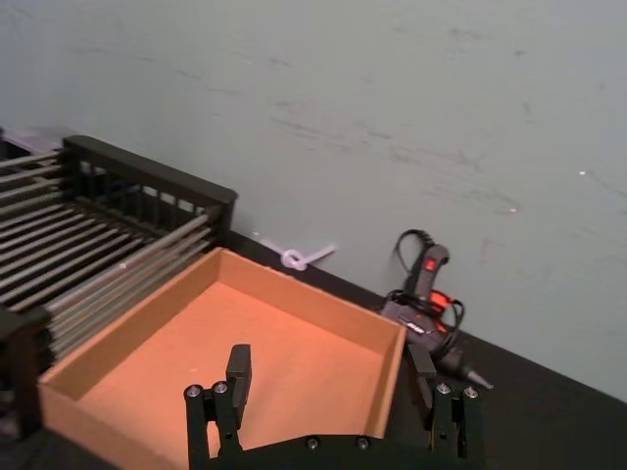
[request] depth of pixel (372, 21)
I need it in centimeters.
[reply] 35.7 cm
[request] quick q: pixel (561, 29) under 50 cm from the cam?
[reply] yes
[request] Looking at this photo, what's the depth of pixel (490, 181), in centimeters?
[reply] 36.4 cm
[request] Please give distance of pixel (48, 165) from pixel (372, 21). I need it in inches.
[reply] 14.5 in
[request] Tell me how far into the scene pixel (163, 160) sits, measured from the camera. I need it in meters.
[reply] 0.526 m
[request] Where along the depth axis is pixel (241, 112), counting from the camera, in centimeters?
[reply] 45.0 cm
